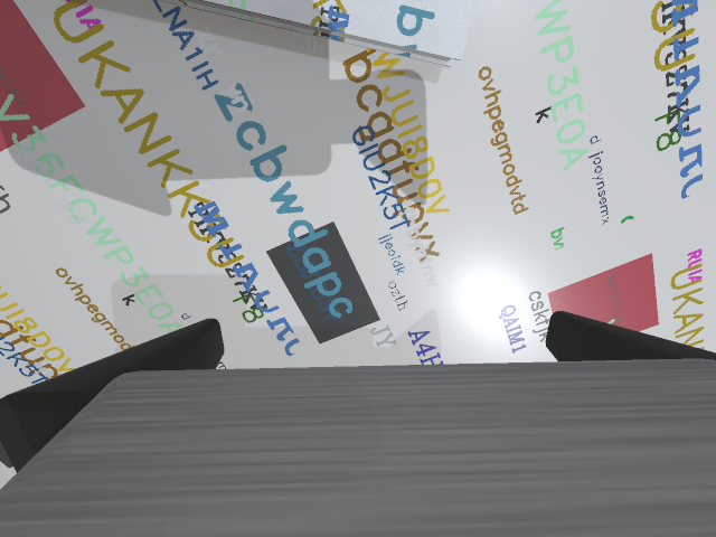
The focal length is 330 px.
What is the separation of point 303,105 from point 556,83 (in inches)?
4.21

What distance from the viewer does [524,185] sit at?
6.13 inches

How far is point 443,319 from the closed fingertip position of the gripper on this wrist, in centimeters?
7.9

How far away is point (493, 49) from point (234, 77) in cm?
10.5

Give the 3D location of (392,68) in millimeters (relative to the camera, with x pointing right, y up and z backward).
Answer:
(14, 81, -135)

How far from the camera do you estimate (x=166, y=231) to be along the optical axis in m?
0.156

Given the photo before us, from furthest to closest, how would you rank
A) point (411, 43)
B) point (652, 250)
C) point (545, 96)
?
point (652, 250), point (545, 96), point (411, 43)

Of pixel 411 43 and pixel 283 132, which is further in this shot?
pixel 283 132

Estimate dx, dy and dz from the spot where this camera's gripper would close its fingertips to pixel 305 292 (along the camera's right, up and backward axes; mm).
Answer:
(-36, 9, -60)

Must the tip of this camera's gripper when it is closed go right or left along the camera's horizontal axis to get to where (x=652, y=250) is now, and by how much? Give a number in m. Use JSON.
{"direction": "right", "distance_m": 0.143}

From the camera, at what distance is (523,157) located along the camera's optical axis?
15.1cm

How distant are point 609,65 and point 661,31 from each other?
22 millimetres

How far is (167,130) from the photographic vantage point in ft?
0.459

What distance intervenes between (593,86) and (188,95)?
0.169m

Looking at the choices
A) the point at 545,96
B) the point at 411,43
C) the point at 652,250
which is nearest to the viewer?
the point at 411,43

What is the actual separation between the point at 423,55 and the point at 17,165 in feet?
0.581

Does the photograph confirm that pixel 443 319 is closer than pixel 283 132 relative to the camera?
No

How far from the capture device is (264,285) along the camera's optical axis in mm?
169

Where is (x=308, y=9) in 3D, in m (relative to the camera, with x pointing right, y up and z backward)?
(-0.017, 0.090, -0.116)

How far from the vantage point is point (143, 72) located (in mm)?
132

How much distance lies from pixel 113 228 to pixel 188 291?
4.3 centimetres

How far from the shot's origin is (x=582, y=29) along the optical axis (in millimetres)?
133

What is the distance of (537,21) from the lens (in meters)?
0.132

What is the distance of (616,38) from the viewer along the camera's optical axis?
135 mm

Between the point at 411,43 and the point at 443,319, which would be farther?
the point at 443,319

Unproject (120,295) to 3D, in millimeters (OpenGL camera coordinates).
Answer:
(-120, -14, -167)
